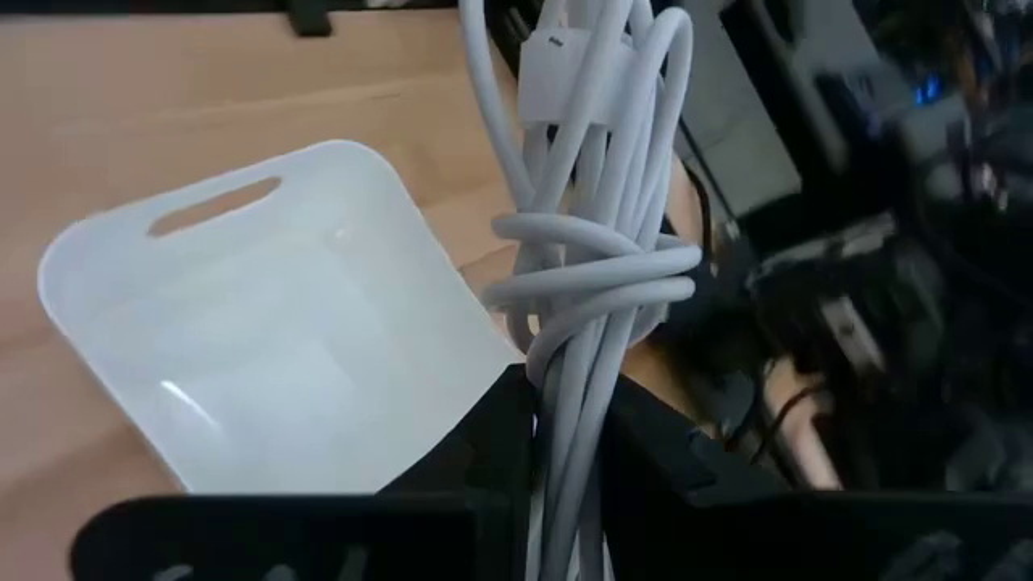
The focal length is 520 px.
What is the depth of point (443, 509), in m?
0.034
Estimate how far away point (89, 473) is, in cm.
20.6
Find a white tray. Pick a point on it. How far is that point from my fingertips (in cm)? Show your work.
Where the fingertips would meet: at (562, 381), depth ≈ 10.9 cm
White tray: at (278, 330), depth ≈ 26.6 cm
Forward = object depth - fingertip depth = 26.6 - 10.9 = 15.7 cm
Right of the fingertips ≈ -13.0 cm
Down from the fingertips ≈ 0.0 cm
Straight-line distance = sqrt(forward^2 + right^2 + down^2) = sqrt(15.7^2 + (-13.0)^2 + 0.0^2) = 20.4 cm
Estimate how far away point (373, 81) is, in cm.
35.4
